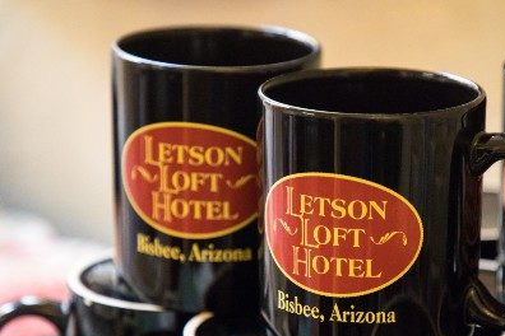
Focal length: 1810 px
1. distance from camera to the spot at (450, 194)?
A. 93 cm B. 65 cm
B
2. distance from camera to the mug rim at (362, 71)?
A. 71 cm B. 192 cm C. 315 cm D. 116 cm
A
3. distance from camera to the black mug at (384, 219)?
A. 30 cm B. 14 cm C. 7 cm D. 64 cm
D
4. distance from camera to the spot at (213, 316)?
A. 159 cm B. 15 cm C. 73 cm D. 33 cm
C
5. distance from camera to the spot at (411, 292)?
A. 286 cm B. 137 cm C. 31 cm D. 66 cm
D
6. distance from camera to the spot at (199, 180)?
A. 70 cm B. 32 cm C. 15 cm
A
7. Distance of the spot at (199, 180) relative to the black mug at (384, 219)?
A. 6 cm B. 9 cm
B
